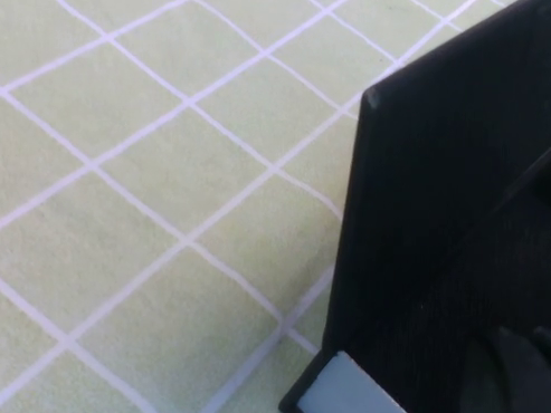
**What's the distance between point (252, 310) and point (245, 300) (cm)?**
The direct distance between point (252, 310) and point (245, 300) works out to 0.4 cm.

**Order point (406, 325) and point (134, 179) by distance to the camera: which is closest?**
Weighing point (406, 325) against point (134, 179) for camera distance, the nearer is point (406, 325).

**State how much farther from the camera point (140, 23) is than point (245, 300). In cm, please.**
The depth gap between point (245, 300) and the farther point (140, 23) is 6.4 cm.

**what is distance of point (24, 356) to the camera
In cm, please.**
The z-distance from the camera to point (24, 356) is 16.8 cm.

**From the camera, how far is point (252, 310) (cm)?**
In this image, the depth of point (252, 310) is roughly 19.5 cm.

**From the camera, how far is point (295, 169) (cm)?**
Along the camera's viewing axis, point (295, 169) is 23.8 cm out.

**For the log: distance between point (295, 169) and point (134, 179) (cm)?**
The distance from point (295, 169) to point (134, 179) is 5.7 cm.

